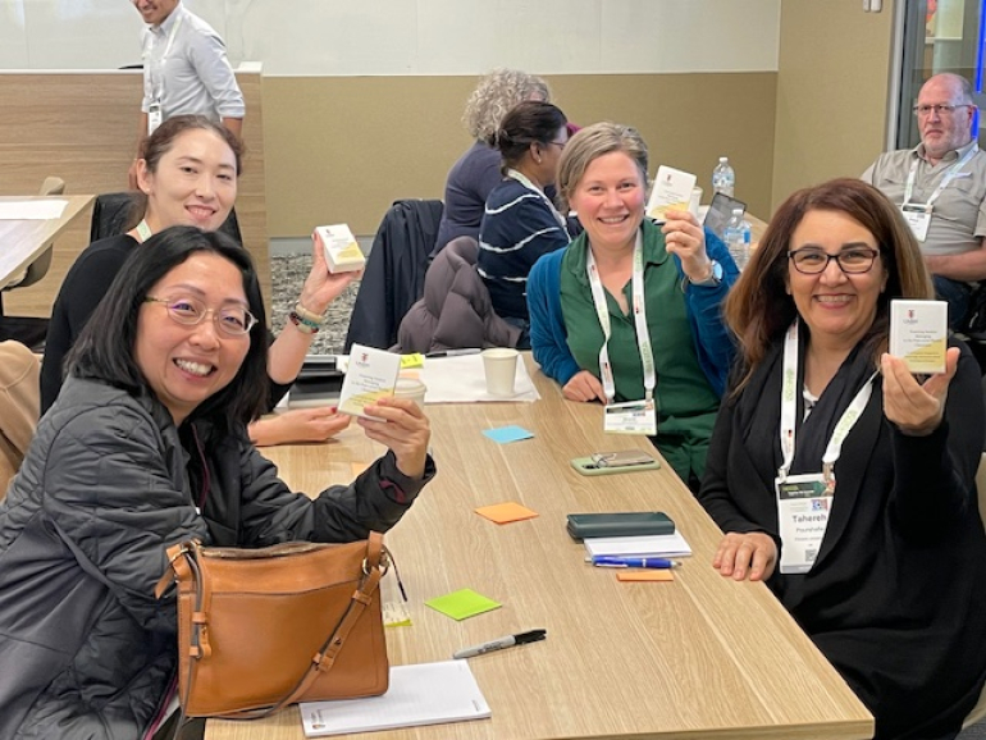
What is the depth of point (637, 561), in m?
2.213
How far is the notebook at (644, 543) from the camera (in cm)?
227.5
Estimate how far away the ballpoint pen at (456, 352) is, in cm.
359.5
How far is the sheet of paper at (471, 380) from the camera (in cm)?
334.6
